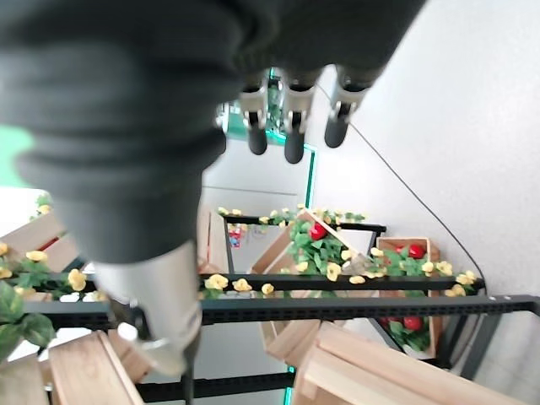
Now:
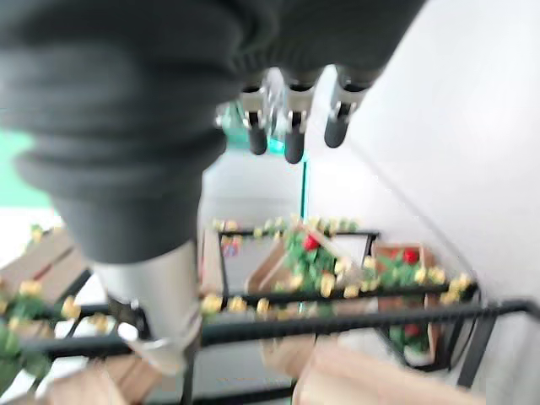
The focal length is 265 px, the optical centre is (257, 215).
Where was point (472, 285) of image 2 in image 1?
[478, 282]
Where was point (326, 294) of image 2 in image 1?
[333, 279]
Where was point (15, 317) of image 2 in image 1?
[20, 285]
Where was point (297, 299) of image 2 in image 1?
[301, 286]
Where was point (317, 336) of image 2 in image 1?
[322, 322]
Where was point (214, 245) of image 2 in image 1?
[220, 227]
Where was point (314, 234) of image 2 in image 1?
[320, 224]
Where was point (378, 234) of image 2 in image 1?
[384, 228]
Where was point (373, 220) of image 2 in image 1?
[379, 214]
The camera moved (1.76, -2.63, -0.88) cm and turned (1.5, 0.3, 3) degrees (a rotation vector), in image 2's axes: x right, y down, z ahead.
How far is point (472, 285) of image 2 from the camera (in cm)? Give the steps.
Same point in image 1: (478, 282)
Lens distortion: small
Without the rotation = (478, 282) rotated by (-1.5, -0.3, -3) degrees = (480, 277)
Shift in x = 480 - 472 = 8 px, too small to triangulate
Depth ≈ 80.8 cm
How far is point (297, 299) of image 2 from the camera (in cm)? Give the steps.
Same point in image 1: (301, 286)
Lens distortion: small
Without the rotation = (301, 286) rotated by (-1.5, -0.3, -3) degrees = (304, 291)
Shift in y = 291 - 299 = -8 px, too small to triangulate
Depth ≈ 71.3 cm
